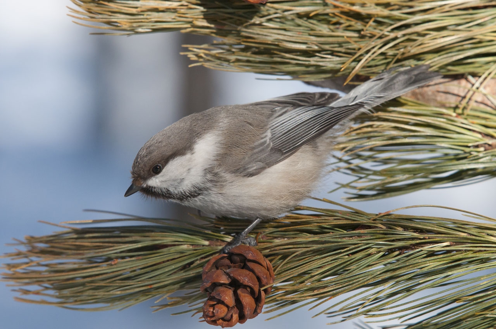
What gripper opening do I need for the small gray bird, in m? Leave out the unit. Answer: 0.046
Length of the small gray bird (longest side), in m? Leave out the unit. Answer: 0.132
